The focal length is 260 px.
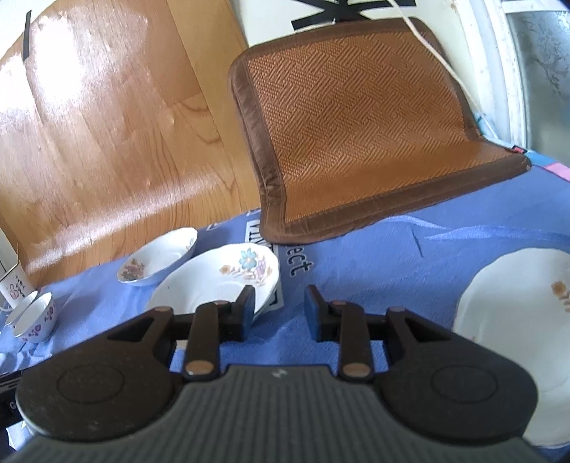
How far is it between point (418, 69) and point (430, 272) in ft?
1.08

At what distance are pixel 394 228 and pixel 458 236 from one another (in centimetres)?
5.5

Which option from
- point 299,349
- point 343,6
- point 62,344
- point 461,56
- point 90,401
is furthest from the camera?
point 461,56

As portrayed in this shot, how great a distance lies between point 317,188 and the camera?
1.065 feet

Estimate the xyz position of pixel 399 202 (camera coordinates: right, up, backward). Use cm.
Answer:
(11.7, 2.6, -23.4)

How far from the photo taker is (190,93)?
349 millimetres

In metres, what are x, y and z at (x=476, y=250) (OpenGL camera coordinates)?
(0.137, -0.015, -0.145)

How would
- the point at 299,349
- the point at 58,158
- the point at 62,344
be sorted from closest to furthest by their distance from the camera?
the point at 299,349, the point at 62,344, the point at 58,158

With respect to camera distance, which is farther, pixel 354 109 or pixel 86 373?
pixel 354 109

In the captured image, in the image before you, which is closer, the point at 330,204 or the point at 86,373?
the point at 86,373

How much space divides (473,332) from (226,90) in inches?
15.72

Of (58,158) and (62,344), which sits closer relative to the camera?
(62,344)

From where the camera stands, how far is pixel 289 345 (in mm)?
143

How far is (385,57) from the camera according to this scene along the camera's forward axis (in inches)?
11.90

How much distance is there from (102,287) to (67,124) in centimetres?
30.5

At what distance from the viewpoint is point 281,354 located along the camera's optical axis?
138mm

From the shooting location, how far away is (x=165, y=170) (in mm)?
404

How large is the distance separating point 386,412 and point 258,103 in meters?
0.37

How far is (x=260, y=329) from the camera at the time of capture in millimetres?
164

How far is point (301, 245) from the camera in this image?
240 millimetres

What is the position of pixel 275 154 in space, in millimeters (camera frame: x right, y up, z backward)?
(-2, 105, -365)

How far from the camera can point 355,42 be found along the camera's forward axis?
0.979 ft

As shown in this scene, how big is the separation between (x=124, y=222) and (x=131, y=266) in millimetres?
170
